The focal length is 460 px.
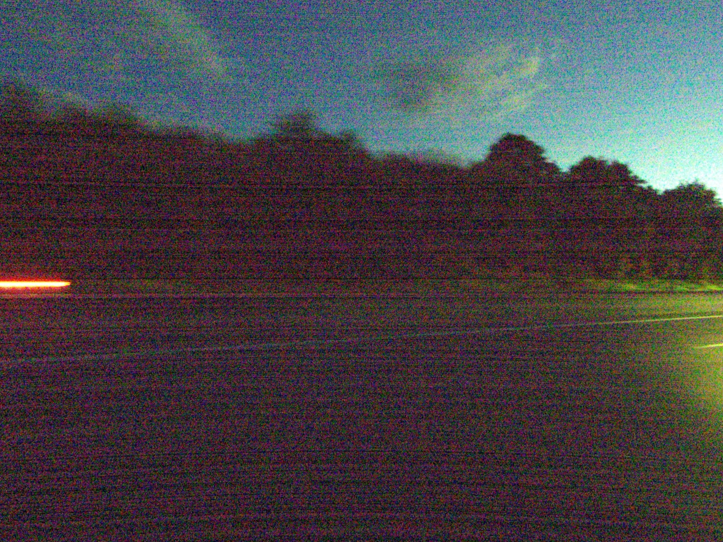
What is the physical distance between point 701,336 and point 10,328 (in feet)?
50.9

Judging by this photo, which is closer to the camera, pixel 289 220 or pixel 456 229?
pixel 289 220

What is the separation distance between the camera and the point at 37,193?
2852cm

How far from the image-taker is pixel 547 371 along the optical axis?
7.12m

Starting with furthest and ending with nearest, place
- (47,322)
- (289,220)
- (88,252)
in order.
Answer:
(289,220) > (88,252) > (47,322)

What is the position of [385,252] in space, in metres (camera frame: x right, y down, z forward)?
(2.03, -1.54, 39.03)

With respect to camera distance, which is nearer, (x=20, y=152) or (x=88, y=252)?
(x=20, y=152)

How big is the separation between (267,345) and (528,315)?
909 cm

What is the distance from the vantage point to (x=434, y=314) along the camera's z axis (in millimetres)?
12619

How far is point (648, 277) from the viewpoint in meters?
59.8

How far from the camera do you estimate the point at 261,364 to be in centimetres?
706

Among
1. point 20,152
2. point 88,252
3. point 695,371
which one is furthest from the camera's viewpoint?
point 88,252

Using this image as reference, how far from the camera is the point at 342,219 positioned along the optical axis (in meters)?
39.1

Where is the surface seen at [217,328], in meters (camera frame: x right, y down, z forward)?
(-3.01, 1.16, 9.49)

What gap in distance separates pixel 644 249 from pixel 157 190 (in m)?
53.2

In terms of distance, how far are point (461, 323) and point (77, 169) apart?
24195 mm

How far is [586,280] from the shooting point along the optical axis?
51522 mm

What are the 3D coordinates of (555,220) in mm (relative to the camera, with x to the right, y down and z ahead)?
(19986, -4986, 47405)

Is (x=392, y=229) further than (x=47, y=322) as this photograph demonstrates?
Yes

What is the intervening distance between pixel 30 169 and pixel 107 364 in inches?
1161

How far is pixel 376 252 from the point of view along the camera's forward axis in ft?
130

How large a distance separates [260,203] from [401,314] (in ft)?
78.1

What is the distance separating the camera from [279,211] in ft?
106
